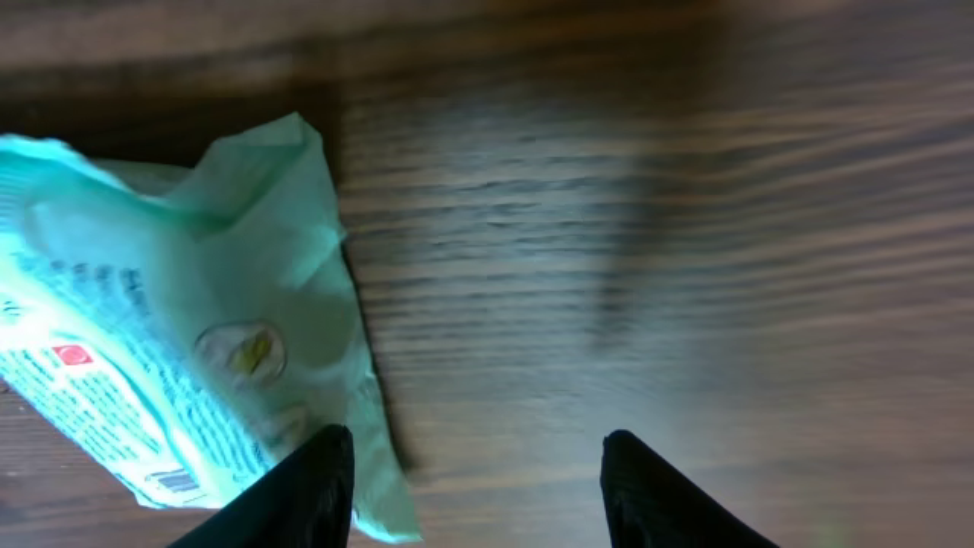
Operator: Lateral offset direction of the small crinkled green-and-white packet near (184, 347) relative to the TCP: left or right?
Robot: Left.
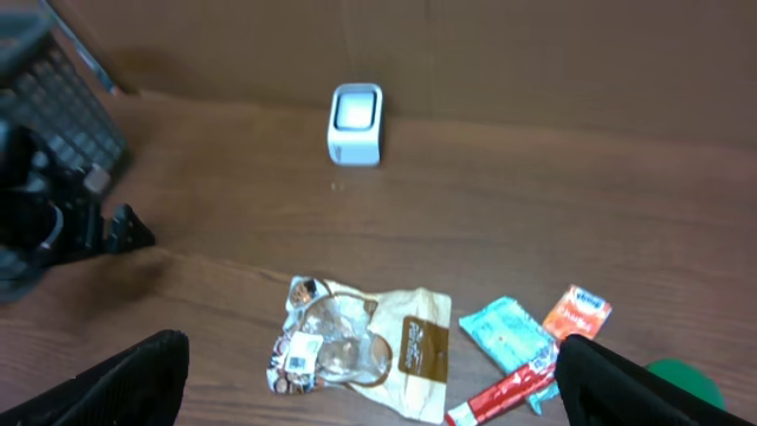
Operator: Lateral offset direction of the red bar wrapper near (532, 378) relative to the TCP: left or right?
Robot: Right.
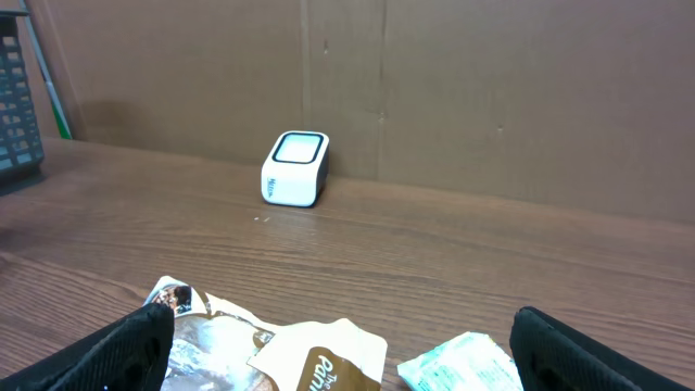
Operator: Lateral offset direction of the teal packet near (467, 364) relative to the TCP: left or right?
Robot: Right.
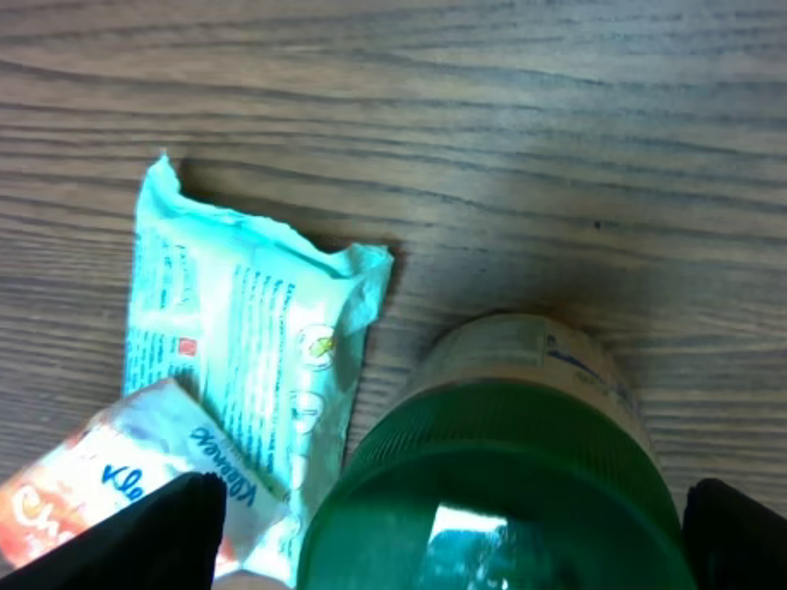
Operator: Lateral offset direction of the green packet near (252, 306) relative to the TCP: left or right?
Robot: Left.
